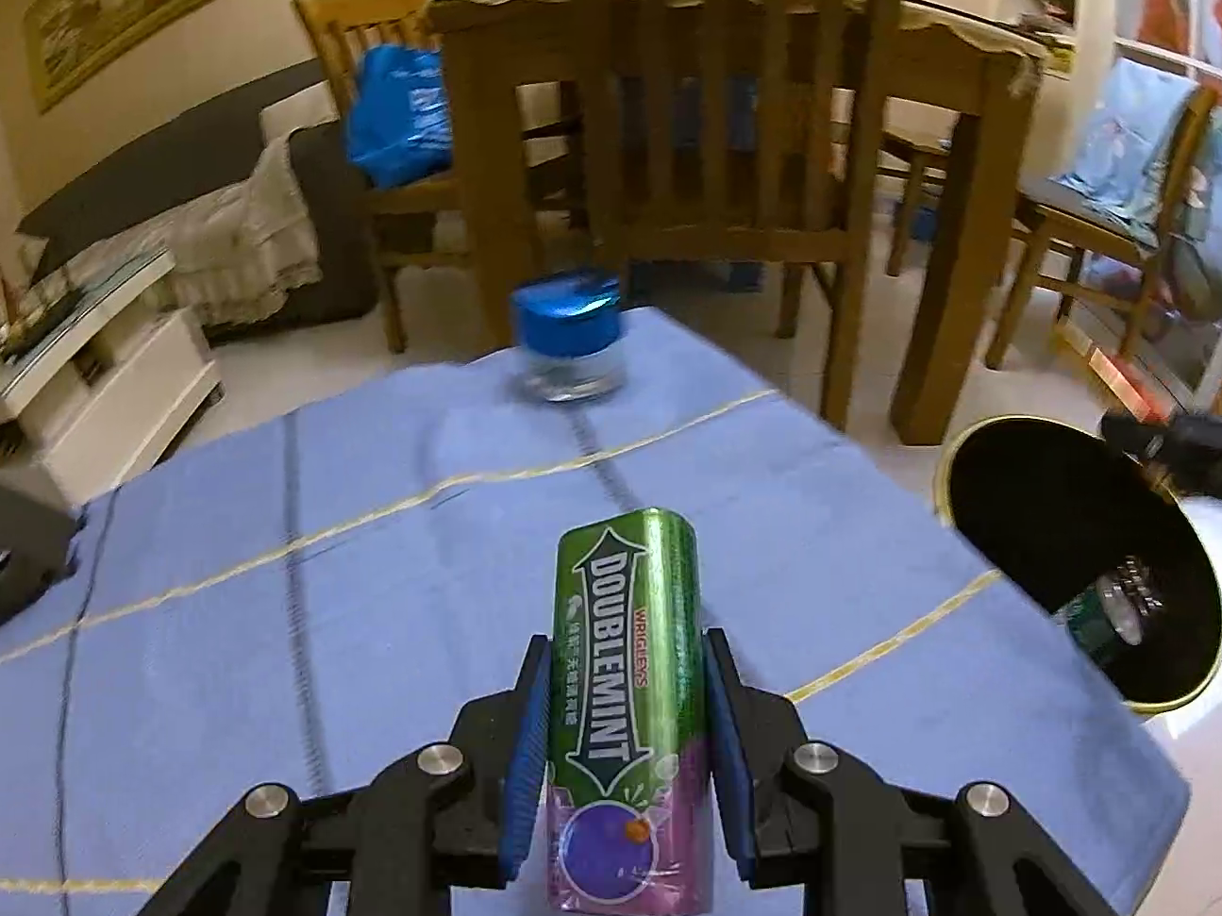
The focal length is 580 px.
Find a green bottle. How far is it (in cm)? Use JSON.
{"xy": [1110, 611], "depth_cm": 29.9}
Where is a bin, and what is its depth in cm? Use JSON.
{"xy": [1053, 536], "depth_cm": 39.0}
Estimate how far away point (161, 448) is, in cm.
105.5
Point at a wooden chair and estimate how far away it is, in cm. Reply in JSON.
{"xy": [715, 92], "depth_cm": 54.5}
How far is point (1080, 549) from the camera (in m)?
0.37
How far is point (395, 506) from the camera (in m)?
0.27
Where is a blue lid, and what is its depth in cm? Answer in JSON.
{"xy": [567, 338], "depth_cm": 30.4}
